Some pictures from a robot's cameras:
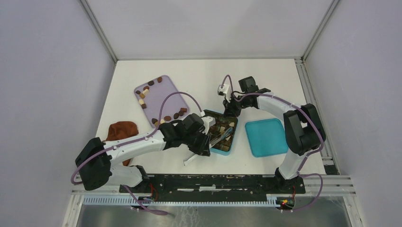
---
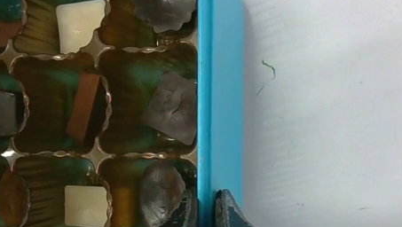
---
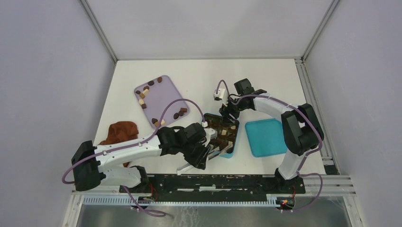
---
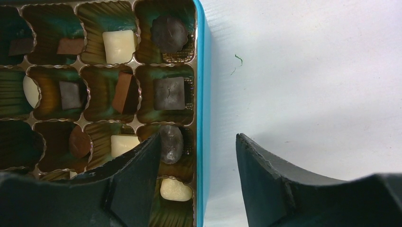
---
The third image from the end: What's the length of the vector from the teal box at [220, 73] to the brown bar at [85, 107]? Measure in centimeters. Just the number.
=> 7.2
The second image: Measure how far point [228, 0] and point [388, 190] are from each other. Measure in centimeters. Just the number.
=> 12.1
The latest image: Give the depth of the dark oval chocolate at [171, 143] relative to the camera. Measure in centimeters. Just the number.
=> 16.7
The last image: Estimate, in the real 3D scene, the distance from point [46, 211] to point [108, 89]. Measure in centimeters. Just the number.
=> 14.4
